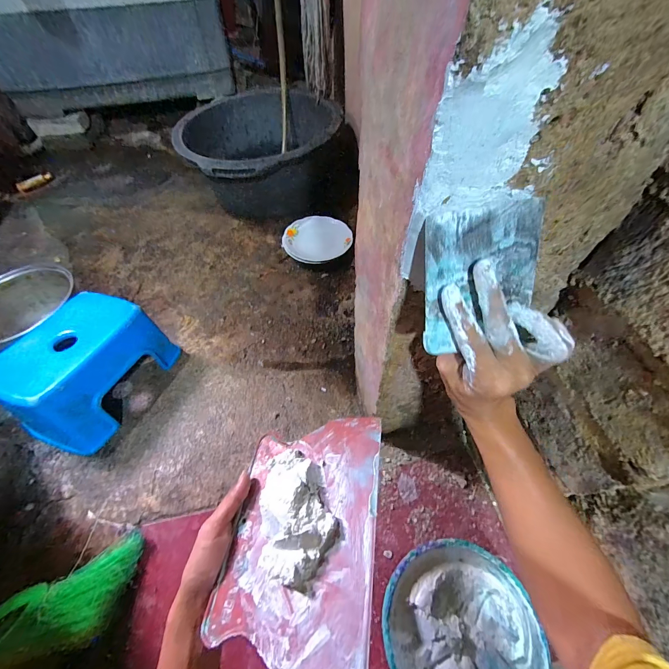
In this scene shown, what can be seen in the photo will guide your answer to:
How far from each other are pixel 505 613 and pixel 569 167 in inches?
22.18

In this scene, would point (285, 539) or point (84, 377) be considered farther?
point (84, 377)

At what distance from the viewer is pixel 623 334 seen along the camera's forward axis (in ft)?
0.917

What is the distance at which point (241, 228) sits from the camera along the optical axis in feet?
3.636

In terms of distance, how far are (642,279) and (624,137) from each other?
11.7 cm

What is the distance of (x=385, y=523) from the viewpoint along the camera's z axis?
21.73 inches

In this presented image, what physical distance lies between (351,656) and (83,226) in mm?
1415

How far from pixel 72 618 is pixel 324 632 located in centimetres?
43.1

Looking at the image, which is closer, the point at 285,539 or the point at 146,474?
the point at 285,539

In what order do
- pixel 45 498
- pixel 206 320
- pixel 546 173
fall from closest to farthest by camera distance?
pixel 546 173 → pixel 45 498 → pixel 206 320

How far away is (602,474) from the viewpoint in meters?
0.337

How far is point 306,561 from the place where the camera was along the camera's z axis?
0.871ft

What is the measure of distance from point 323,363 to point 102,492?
0.483 metres

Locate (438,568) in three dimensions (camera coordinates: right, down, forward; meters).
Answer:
(0.154, 0.347, 0.477)

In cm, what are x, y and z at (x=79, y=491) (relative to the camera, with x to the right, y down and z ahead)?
(-46.2, 28.5, 58.5)

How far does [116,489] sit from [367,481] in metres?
0.526

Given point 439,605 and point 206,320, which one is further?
point 206,320

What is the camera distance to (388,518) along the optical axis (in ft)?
1.826

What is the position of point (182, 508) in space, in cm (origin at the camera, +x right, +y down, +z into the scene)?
(-26.5, 30.4, 56.2)

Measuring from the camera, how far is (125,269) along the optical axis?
0.987 m

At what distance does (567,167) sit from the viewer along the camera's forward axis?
0.643 feet

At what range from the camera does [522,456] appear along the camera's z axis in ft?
0.985

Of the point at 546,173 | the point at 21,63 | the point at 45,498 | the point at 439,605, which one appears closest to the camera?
the point at 546,173
